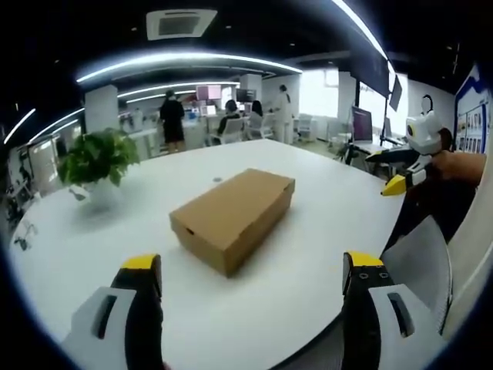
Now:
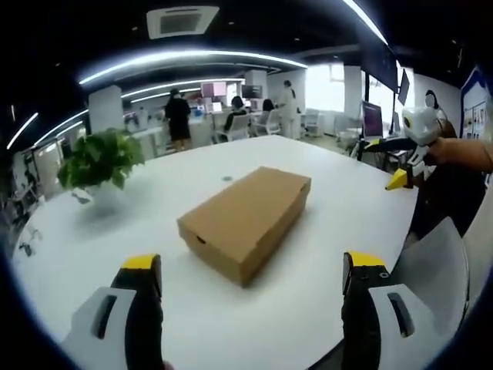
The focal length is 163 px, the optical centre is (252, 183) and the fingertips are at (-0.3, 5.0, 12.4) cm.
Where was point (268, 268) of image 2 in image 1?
[252, 261]
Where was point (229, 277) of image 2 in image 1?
[215, 267]
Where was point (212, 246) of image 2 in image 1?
[199, 236]
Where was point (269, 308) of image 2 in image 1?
[253, 298]
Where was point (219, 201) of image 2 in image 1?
[208, 199]
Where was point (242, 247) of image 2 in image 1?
[226, 239]
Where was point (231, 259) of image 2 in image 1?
[215, 247]
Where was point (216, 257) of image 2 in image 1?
[203, 247]
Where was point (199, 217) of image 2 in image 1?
[189, 212]
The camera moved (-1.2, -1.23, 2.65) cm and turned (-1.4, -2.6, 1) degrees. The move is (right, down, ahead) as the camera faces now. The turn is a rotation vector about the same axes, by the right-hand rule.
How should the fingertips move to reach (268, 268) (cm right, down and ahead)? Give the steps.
Same point in image 1: (252, 261)
Lens distortion: too large to triangulate
Depth ≈ 28.0 cm
Right of the camera ≈ 3.0 cm
Down from the camera ≈ 16.1 cm
Offset = (right, down, depth) − fingertips = (3.0, 16.1, 28.0) − (-0.3, 5.0, 12.4) = (3.3, 11.1, 15.6) cm
Would closing now pinch that exact spot? no
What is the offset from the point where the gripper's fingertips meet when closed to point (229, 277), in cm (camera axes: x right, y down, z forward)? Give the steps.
Same point in image 1: (215, 267)
Lens distortion: too large to triangulate
Depth ≈ 24.9 cm
Right of the camera ≈ -4.0 cm
Down from the camera ≈ 16.2 cm
Offset = (right, down, depth) − fingertips = (-4.0, 16.2, 24.9) − (-0.3, 5.0, 12.4) = (-3.7, 11.2, 12.5) cm
Would closing now pinch that exact spot? no
